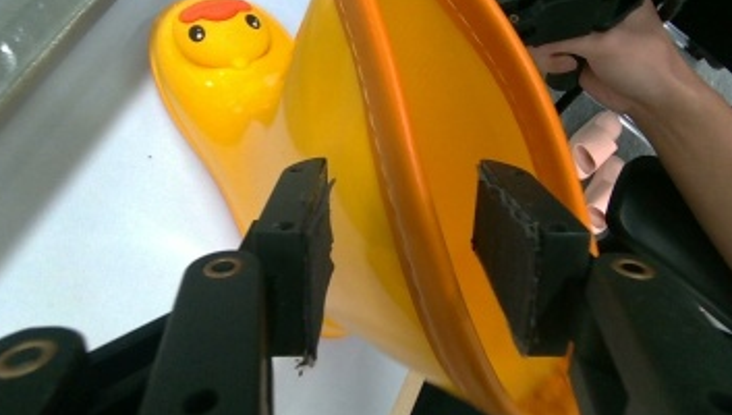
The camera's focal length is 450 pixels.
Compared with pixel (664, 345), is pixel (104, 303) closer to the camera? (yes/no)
No.
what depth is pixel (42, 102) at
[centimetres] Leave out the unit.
24.2
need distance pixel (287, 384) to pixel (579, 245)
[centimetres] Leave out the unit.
22.4
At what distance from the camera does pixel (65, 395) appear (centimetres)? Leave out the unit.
5.5
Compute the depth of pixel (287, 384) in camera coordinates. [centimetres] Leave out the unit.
26.2
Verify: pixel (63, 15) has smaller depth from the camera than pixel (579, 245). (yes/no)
No.
